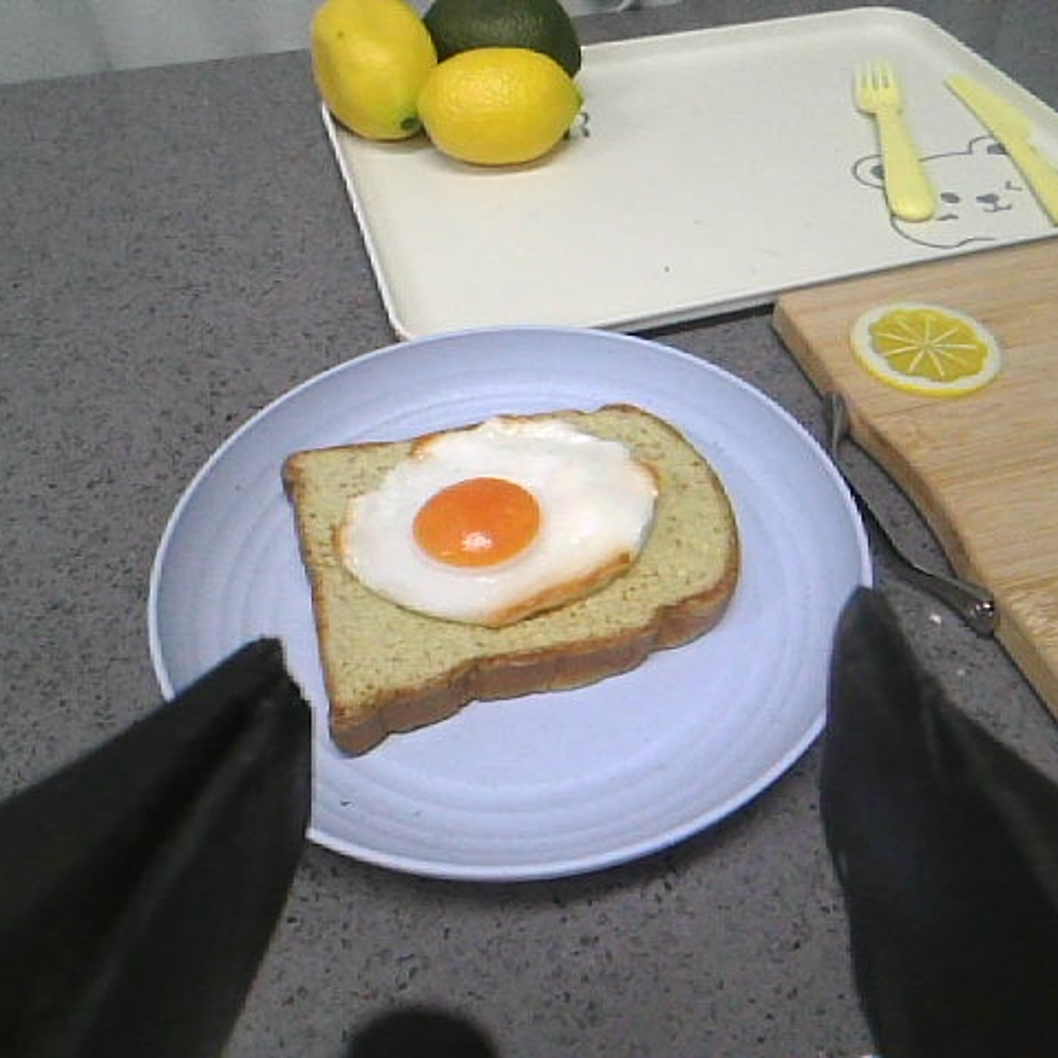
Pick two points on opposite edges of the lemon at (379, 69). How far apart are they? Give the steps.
Real span ≈ 6.4 cm
Opposite edges: (314, 69), (431, 69)
Apparent span = 431 - 314 = 117 px
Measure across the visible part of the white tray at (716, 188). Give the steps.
Real span ≈ 37.6 cm
Opposite edges: (365, 239), (1036, 100)
Apparent span = √((1036 - 365)² + (239 - 100)²) = 685 px
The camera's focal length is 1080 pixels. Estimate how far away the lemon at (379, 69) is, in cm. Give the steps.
Distance from the camera = focal length × real span / apparent span = 1080 × 6.4 / 117 = 59.1 cm
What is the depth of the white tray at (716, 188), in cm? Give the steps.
Distance from the camera = focal length × real span / apparent span = 1080 × 37.6 / 685 = 59.3 cm
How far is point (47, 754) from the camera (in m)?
0.328
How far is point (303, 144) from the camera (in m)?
0.596
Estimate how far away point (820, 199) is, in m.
0.547
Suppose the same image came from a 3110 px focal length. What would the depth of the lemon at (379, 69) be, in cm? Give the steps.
Distance from the camera = focal length × real span / apparent span = 3110 × 6.4 / 117 = 170.1 cm
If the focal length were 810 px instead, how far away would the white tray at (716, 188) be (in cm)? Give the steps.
Distance from the camera = focal length × real span / apparent span = 810 × 37.6 / 685 = 44.5 cm
